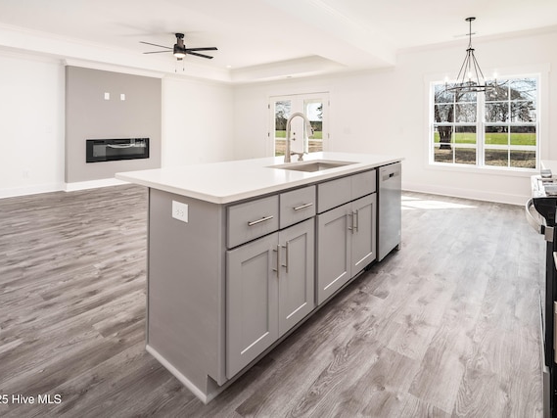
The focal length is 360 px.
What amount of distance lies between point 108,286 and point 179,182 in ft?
4.69

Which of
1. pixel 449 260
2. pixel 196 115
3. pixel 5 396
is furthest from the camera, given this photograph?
pixel 196 115

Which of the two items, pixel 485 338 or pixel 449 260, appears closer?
pixel 485 338

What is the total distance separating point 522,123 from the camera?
18.7 ft

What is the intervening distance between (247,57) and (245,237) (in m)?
6.74

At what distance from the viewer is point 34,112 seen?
639 centimetres

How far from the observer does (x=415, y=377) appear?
166 cm

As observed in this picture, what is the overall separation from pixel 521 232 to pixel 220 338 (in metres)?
3.99

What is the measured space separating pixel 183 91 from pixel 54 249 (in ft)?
20.2

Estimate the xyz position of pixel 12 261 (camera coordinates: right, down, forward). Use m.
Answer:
(-2.27, 0.45, 3.11)

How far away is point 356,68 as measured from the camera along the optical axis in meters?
7.00

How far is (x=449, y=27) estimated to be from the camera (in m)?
5.29

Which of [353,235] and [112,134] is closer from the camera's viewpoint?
[353,235]

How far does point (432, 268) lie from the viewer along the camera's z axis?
9.88 ft

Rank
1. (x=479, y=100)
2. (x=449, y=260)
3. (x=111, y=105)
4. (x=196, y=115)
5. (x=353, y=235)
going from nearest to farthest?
(x=353, y=235) → (x=449, y=260) → (x=479, y=100) → (x=111, y=105) → (x=196, y=115)

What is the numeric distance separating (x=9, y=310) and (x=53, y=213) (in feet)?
10.1

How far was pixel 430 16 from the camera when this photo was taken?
4814mm

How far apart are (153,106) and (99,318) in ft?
21.7

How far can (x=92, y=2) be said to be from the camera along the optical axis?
4.43m

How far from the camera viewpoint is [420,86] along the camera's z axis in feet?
21.5

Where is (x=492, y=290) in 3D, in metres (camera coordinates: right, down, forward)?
(1.57, 0.59, 2.59)

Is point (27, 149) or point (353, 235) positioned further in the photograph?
point (27, 149)

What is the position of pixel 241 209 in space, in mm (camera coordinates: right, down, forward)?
(-153, 4, 1483)
